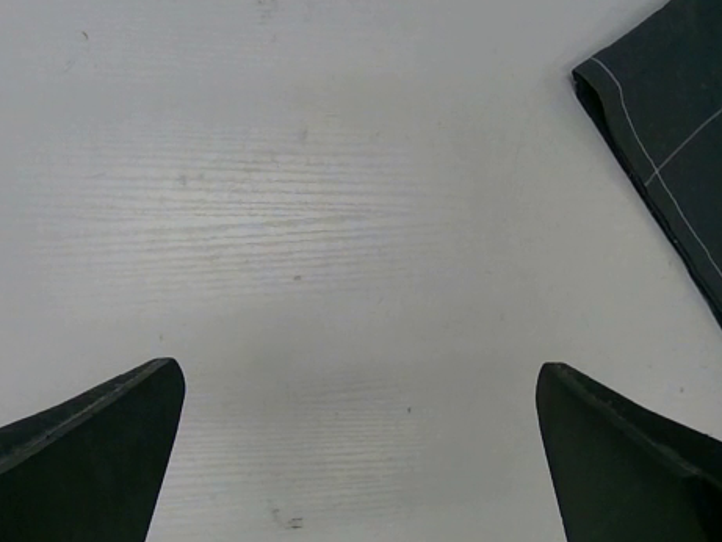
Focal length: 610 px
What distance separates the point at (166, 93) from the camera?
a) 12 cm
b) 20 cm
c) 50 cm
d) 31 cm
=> d
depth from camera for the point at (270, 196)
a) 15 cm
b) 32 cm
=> b
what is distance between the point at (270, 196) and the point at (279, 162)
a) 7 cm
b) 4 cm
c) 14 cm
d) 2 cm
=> d
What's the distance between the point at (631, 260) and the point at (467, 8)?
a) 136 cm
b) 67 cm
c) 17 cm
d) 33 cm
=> c
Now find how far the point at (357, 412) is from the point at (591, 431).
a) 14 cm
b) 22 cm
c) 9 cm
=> b
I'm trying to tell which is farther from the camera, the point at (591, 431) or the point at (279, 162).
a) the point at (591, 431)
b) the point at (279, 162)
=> b
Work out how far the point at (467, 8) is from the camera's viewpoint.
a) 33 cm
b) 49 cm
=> a
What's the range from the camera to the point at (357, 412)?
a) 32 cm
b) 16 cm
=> a
